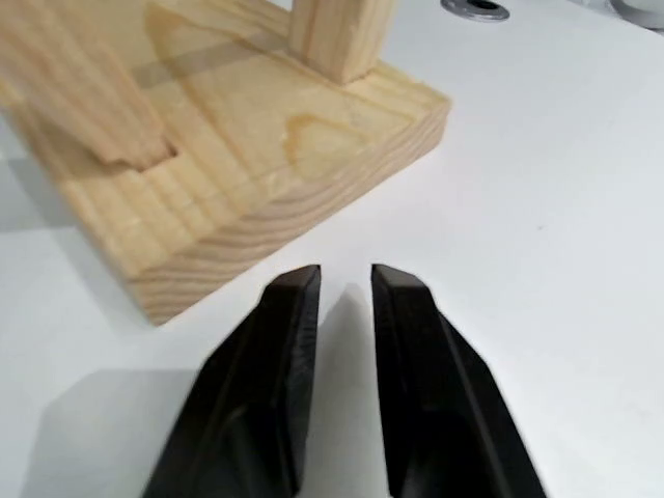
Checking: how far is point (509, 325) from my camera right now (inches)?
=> 4.1
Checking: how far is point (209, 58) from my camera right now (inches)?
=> 5.4
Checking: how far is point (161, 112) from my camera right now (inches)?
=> 4.4
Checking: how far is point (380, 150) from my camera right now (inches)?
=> 4.7
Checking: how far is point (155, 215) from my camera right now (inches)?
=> 3.4
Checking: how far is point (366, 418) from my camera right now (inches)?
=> 3.2
